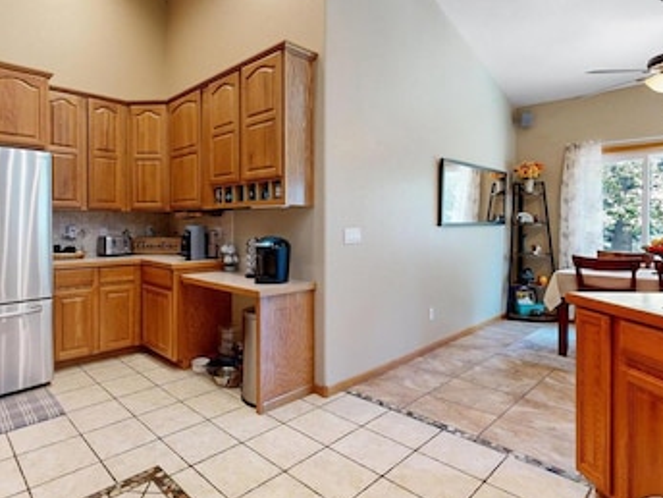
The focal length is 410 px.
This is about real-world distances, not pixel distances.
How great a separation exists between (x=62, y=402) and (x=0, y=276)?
0.99 m

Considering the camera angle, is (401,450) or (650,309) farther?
(401,450)

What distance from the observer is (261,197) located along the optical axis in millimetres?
3065

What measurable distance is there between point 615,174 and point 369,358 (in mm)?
4783

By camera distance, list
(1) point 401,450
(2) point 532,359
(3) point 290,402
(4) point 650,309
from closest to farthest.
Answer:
(4) point 650,309 < (1) point 401,450 < (3) point 290,402 < (2) point 532,359

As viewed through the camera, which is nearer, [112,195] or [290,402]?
[290,402]

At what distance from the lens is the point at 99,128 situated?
3673 millimetres

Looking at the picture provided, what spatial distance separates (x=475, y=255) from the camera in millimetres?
5387

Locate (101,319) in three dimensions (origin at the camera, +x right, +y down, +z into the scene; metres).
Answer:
(-2.07, 0.63, 3.27)

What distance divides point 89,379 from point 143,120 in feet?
8.29

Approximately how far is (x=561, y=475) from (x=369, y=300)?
5.27ft

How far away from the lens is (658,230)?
620 cm

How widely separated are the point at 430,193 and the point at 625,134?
10.8 feet

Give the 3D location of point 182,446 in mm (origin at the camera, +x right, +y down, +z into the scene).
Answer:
(-861, 1125, 2121)

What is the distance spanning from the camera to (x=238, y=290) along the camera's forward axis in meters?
2.75

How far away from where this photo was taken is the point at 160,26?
445 cm

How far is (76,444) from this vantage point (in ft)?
6.55

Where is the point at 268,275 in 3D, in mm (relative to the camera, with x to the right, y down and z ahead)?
(-504, 206, 2973)

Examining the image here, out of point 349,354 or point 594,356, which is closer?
point 594,356

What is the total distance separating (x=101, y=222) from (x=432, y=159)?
11.2ft

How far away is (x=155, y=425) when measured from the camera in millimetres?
2321

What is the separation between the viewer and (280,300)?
2.77 m

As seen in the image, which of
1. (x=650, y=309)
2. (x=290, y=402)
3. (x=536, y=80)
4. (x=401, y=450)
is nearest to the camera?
(x=650, y=309)
